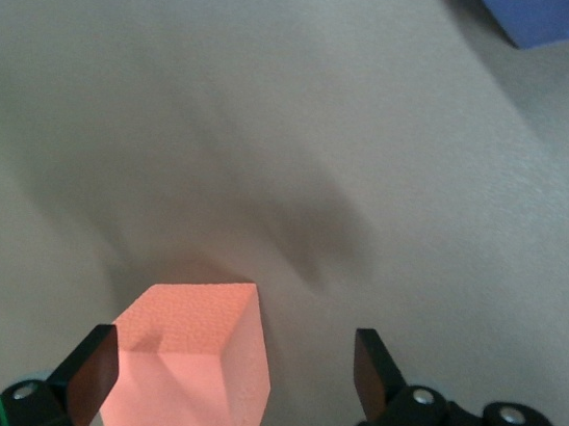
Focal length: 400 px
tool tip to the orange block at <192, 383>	2.2 centimetres
